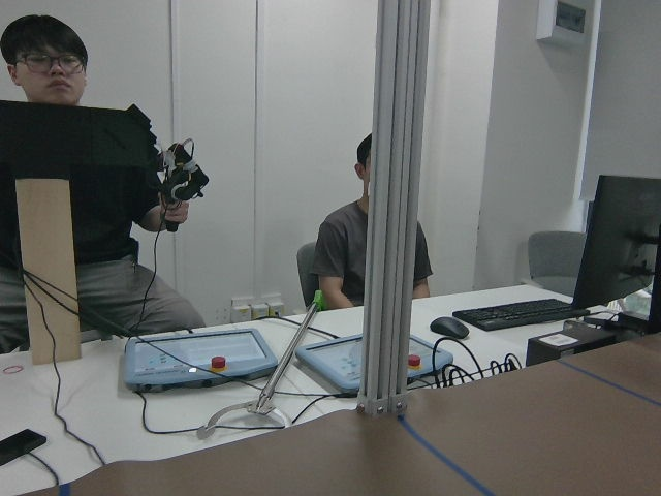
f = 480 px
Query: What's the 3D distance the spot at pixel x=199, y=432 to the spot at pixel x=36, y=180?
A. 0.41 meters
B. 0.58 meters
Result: B.
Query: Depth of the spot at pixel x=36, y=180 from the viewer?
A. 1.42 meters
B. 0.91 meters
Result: B.
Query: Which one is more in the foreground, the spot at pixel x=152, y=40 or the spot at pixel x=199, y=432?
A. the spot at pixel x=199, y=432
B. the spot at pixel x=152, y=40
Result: A.
